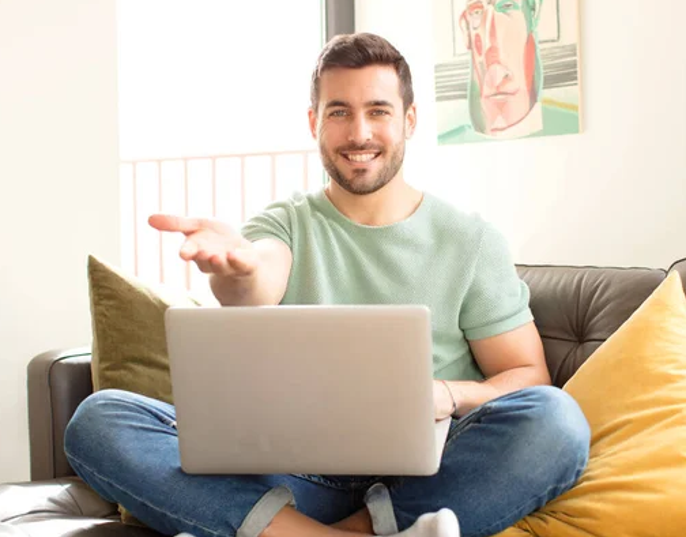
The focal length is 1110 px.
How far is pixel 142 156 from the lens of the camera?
517cm

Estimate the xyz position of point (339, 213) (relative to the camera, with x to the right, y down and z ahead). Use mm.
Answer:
(-7, -109, 2184)

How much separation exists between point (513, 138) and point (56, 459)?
5.28 ft

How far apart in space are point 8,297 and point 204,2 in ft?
8.11

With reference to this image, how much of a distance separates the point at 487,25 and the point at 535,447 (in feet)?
5.83

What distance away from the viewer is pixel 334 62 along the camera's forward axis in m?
2.18

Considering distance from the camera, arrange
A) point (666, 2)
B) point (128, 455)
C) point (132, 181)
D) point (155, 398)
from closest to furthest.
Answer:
point (128, 455), point (155, 398), point (666, 2), point (132, 181)

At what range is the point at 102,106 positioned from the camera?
3.08m

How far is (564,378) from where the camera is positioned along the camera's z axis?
2.19 metres

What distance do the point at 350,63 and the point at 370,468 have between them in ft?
2.96

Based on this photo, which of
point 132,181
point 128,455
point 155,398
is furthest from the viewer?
point 132,181

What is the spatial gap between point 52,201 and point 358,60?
1168 millimetres

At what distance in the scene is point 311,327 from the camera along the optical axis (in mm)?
1536

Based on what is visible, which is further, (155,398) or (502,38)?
(502,38)

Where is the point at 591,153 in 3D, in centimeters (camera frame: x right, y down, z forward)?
(66, -31, 296)

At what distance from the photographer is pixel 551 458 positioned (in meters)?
1.71

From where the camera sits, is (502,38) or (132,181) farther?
(132,181)

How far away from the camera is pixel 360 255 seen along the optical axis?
6.95 ft

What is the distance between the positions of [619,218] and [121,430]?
1585 millimetres

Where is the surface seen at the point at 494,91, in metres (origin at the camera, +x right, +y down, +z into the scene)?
(0.44, -0.51, 3.18)

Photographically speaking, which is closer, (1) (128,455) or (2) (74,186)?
(1) (128,455)

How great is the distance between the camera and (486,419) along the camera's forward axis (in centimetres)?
178

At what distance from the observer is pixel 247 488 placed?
5.72 feet
